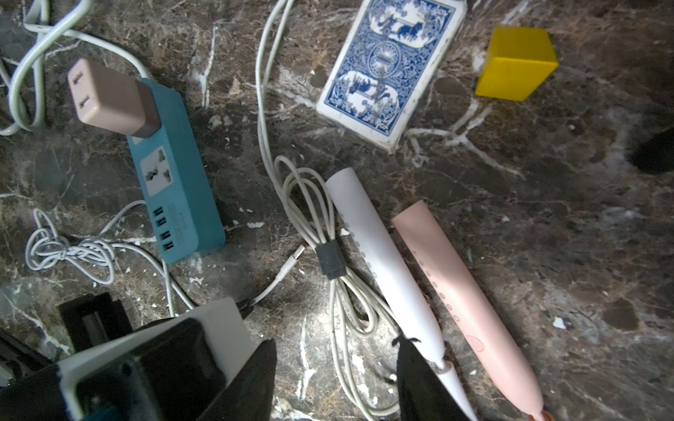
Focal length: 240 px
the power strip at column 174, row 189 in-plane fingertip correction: left by 0.14 metres and up by 0.01 metres
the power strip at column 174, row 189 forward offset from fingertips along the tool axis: 0.13 metres
